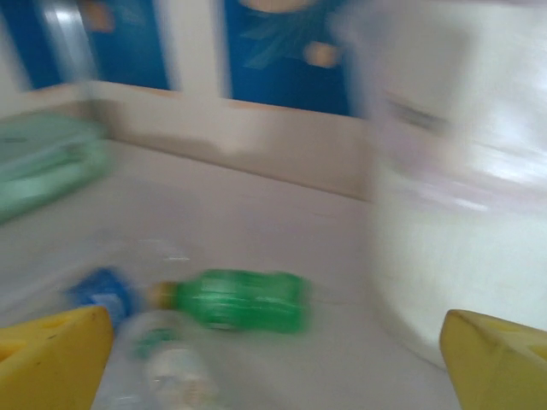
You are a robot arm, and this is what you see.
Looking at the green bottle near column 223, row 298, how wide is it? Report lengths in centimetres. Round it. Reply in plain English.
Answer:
For the green bottle near column 223, row 298, the width is 6 cm.
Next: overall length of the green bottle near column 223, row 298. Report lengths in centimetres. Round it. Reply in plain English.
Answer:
Along its longest axis, the green bottle near column 223, row 298 measures 16 cm.
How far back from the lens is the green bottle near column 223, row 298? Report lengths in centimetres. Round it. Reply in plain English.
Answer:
Seen from the camera, the green bottle near column 223, row 298 lies at a depth of 33 cm.
